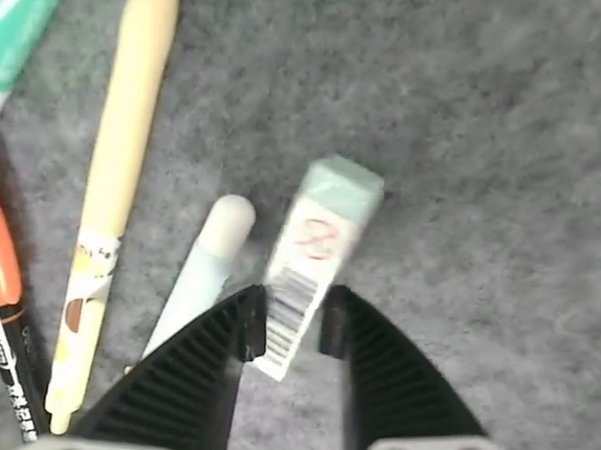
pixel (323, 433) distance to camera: 16 cm
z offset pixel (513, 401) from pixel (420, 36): 4 cm
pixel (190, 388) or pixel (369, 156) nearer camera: Pixel (190, 388)
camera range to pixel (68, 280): 14 cm
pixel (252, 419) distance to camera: 16 cm
